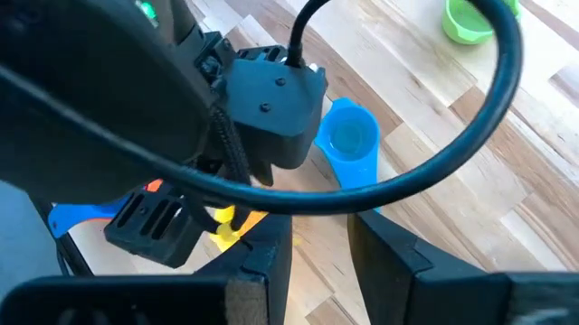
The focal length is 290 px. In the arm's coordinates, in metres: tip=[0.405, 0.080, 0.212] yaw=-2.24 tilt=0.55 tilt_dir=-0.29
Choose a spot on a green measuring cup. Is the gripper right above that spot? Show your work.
Green measuring cup: pixel (475, 34)
Spot straight below the gripper: (349, 208)
Gap right in the picture ≈ 0.127 m
Gap up in the picture ≈ 0.171 m
Picture right, in the arm's axes = (cos(yaw), sin(yaw)) = (cos(-2.24), sin(-2.24)) = (-0.620, -0.784)
Picture up, in the arm's axes = (-sin(yaw), cos(yaw)) = (0.784, -0.620)
Move = gap right · picture right + gap up · picture up = 0.127 · (-0.620, -0.784) + 0.171 · (0.784, -0.620) = (0.055, -0.206) m
New position = tip + move = (0.405, 0.080) + (0.055, -0.206) = (0.460, -0.126) m
Length of the move = √(0.055² + (-0.206)²) = 0.213 m
Lined up (within 0.02 m)? 0.213 ≥ 0.02, so no
